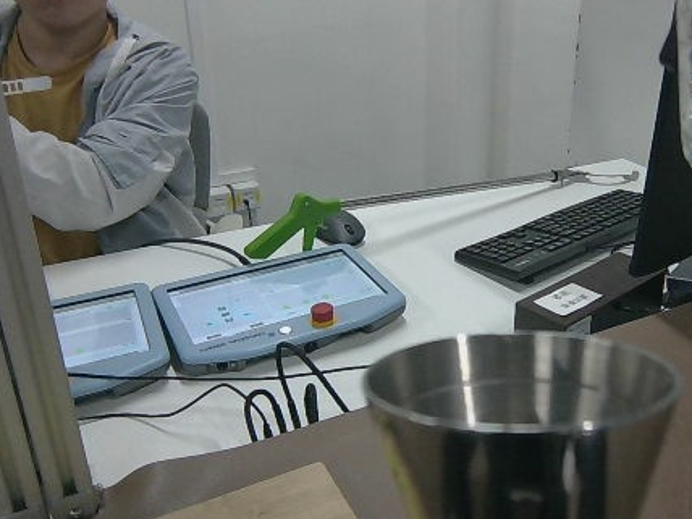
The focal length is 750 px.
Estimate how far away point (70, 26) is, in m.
1.158
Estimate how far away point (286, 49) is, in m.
2.536
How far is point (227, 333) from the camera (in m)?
0.942
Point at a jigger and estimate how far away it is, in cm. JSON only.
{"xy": [524, 435], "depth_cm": 9.6}
